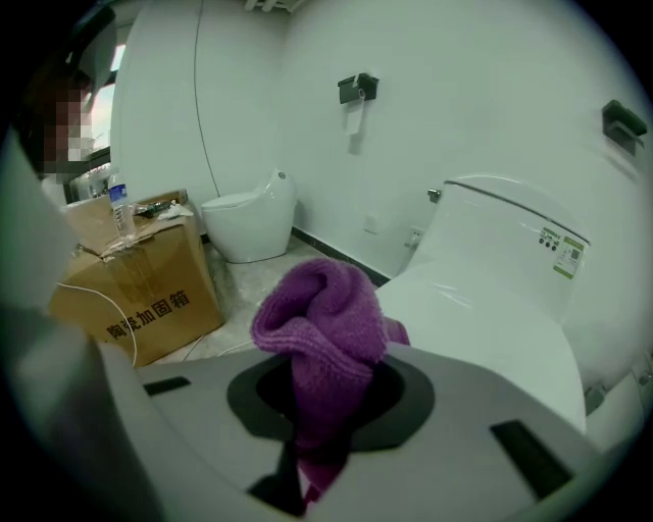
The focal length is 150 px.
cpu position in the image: No cpu visible.
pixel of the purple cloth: <324, 311>
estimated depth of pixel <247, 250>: 97.2 cm.
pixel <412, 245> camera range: 65.8 cm.
